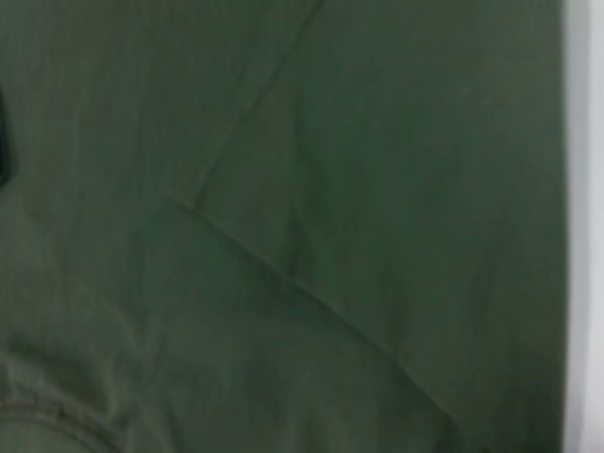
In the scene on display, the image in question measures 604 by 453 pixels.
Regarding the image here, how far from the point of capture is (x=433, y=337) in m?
0.216

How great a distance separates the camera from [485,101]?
8.67 inches

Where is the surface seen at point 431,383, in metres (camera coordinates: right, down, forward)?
(0.046, 0.058, 0.213)

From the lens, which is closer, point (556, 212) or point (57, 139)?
point (556, 212)

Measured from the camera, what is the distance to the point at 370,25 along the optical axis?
24.9 centimetres

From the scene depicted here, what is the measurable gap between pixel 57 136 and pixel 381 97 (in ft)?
0.673

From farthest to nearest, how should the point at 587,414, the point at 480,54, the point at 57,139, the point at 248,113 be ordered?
1. the point at 57,139
2. the point at 248,113
3. the point at 480,54
4. the point at 587,414

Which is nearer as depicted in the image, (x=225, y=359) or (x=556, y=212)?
(x=556, y=212)

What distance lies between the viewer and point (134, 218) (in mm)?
300

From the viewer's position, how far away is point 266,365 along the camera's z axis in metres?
0.247

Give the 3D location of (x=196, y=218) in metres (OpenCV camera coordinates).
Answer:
(-0.054, -0.004, 0.279)

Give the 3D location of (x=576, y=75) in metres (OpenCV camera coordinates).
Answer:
(0.097, -0.055, 0.208)

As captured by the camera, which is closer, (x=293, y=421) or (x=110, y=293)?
(x=293, y=421)

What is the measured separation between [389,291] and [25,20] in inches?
12.11

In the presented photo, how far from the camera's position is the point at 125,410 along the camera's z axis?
0.914ft

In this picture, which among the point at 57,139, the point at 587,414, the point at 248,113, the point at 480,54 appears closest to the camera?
the point at 587,414

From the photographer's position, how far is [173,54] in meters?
0.309

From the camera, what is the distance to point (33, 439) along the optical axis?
30.4cm

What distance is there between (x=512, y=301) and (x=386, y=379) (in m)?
0.056

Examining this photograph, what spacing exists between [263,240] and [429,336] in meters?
0.085

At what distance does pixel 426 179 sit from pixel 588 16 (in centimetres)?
8.2

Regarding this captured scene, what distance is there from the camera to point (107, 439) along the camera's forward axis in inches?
11.06

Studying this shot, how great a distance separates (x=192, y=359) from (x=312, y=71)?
5.64 inches
